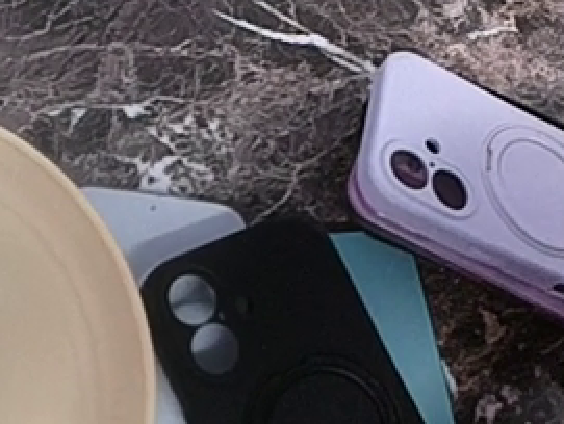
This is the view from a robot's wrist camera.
Relative to the camera, the surface at (61, 115) sits at a depth of 0.266 metres.
When the surface at (63, 319) and the surface at (496, 71) are compared by camera distance, the farther is the surface at (496, 71).
The range from the camera to the surface at (5, 71) is 0.266 metres.
